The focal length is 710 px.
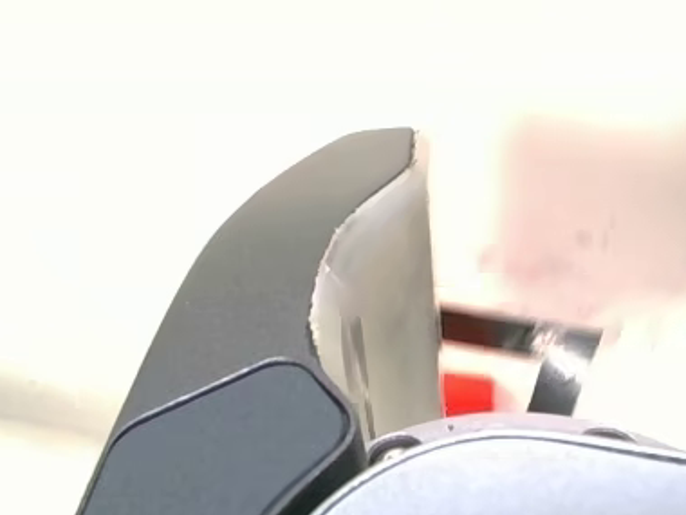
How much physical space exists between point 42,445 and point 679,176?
307mm

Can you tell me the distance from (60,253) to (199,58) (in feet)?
0.345

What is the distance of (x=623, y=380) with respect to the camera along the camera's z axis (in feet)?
0.885

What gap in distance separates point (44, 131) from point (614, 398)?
23.6 centimetres

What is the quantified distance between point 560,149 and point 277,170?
97 mm

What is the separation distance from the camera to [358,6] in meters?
0.210

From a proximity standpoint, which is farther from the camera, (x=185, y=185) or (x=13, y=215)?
(x=13, y=215)

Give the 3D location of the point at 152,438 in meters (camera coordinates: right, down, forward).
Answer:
(-0.018, 0.017, 0.071)

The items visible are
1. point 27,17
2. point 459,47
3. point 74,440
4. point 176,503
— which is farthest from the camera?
point 74,440

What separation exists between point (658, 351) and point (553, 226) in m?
0.069

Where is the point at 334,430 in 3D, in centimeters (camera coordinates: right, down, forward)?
(-0.1, 1.6, 6.8)

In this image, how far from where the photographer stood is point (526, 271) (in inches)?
9.86

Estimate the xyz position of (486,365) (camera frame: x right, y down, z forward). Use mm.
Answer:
(57, 43, 278)

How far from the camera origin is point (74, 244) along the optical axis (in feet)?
0.927

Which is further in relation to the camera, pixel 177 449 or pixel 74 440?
pixel 74 440

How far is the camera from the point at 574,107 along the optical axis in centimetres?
21.3

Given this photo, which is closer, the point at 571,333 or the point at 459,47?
the point at 459,47

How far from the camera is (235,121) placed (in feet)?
0.787

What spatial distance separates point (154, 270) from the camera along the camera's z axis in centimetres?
28.2

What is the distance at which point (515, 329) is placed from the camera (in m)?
0.265

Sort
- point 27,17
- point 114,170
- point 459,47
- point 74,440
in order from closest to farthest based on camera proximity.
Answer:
point 459,47, point 27,17, point 114,170, point 74,440

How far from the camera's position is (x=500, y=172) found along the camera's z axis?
231 mm

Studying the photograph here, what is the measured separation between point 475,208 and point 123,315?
151mm
